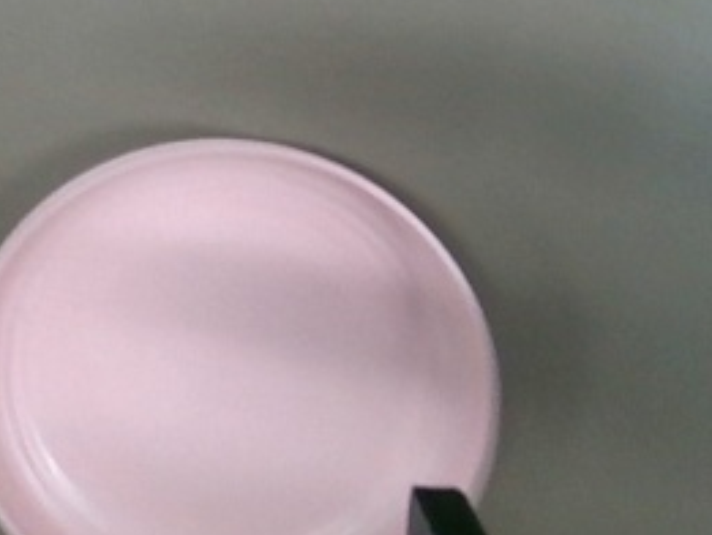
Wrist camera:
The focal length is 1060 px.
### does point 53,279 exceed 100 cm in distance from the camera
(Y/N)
N.

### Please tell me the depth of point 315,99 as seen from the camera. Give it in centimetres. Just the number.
38.9

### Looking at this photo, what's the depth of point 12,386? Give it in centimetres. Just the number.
40.3

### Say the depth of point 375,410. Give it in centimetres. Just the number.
42.7

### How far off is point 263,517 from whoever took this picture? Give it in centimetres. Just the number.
43.6

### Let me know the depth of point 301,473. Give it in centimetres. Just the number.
43.3

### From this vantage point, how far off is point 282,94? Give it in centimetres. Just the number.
38.7

